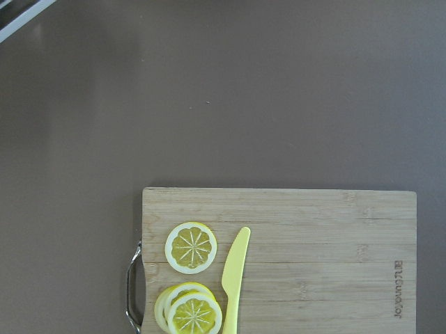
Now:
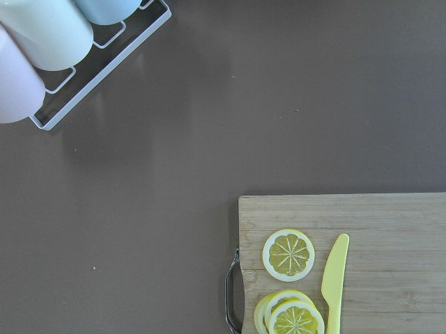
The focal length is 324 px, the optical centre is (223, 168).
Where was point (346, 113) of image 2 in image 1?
[256, 108]
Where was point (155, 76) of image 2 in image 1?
[55, 52]
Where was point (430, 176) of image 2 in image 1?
[328, 173]
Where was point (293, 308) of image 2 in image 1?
[192, 300]
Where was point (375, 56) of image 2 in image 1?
[287, 53]
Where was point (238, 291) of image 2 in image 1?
[140, 284]
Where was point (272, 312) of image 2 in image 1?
[171, 304]
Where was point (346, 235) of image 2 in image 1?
[248, 228]
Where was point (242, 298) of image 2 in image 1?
[144, 291]
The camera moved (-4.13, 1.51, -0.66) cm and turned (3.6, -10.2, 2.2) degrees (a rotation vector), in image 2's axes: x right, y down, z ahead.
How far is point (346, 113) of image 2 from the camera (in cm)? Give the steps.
Match in image 1: (256, 108)
Lens distortion: small
Corrected for the turn = (256, 108) rotated by (-3.6, 10.2, -2.2) degrees = (313, 125)
Disparity in x = 313 - 346 = -33 px
Pixels from centre = 313 - 223 = 90 px
Depth = (focal length * move right - pixels from centre * move ahead) / disparity = (324 * (-4.13) - 90 * (-0.66)) / (-33) = (-1338.12 - (-59.4)) / (-33) = -1278.72 / (-33) = 38.7 cm
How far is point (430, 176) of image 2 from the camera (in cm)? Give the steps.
Match in image 1: (328, 173)
Lens distortion: small
Corrected for the turn = (328, 173) rotated by (-3.6, 10.2, -2.2) degrees = (397, 189)
Disparity in x = 397 - 430 = -33 px
Pixels from centre = 397 - 223 = 174 px
Depth = (focal length * move right - pixels from centre * move ahead) / disparity = (324 * (-4.13) - 174 * (-0.66)) / (-33) = (-1338.12 - (-114.84)) / (-33) = -1223.28 / (-33) = 37.1 cm
